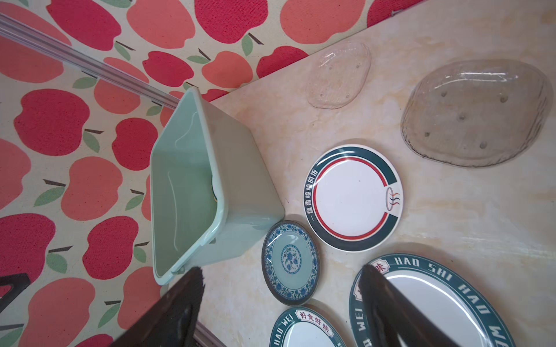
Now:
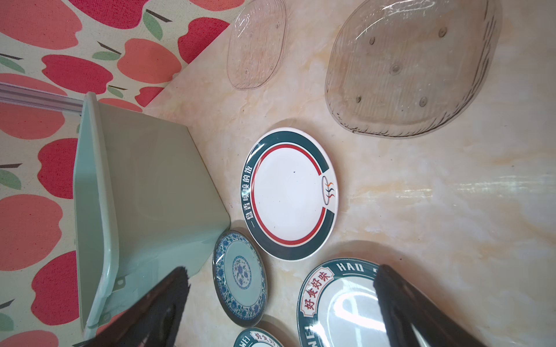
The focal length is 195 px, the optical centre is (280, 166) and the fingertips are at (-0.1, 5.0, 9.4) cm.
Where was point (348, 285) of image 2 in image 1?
[403, 276]
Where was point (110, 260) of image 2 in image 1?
[222, 217]
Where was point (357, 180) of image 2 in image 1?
[419, 195]
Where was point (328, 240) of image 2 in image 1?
[387, 239]
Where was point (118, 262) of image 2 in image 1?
[226, 220]
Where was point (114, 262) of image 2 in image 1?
[224, 219]
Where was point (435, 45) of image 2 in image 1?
[497, 107]
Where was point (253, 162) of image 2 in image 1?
[320, 167]
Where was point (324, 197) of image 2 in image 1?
[387, 204]
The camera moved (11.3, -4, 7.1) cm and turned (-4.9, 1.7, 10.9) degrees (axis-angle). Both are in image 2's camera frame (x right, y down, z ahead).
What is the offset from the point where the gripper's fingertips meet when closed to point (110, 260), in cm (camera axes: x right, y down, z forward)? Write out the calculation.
Match in image 1: (222, 217)
Lens distortion: small
Corrected for the turn = (222, 217) rotated by (4.9, -1.7, -10.9) degrees = (226, 210)
Shift in x = 226 - 110 = 116 px
Pixels from centre = 226 - 280 = -54 px
Depth = (focal length * move right - pixels from centre * move ahead) / shift = (195 * 11.3 - (-54) * 7.1) / 116 = (2203.5 - (-383.4)) / 116 = 2586.9 / 116 = 22.3 cm
Right of the camera ~ -19.6 cm
Down from the camera ~ 10.2 cm
Offset = (right, down, depth) - fingertips = (-19.6, 10.2, 22.3) - (-0.1, 5.0, 9.4) = (-19.5, 5.2, 12.9) cm
Is that point where the fingertips would close? no
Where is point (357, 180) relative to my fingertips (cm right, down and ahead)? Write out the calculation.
Match in image 1: (419, 195)
Lens distortion: small
Corrected for the turn = (419, 195) rotated by (4.9, -1.7, -10.9) degrees = (411, 152)
Shift in x = 411 - 357 = 54 px
Pixels from centre = 411 - 280 = 131 px
Depth = (focal length * move right - pixels from centre * move ahead) / shift = (195 * 11.3 - 131 * 7.1) / 54 = (2203.5 - 930.1) / 54 = 1273.4 / 54 = 23.6 cm
Right of the camera = (x - centre x) * depth / focal length = (357 - 280) * 23.6 / 195 = 9.3 cm
Down from the camera = (y - centre y) * depth / focal length = (180 - 166) * 23.6 / 195 = 1.7 cm
Offset = (right, down, depth) - fingertips = (9.3, 1.7, 23.6) - (-0.1, 5.0, 9.4) = (9.4, -3.3, 14.2) cm
Is that point where the fingertips would close? no
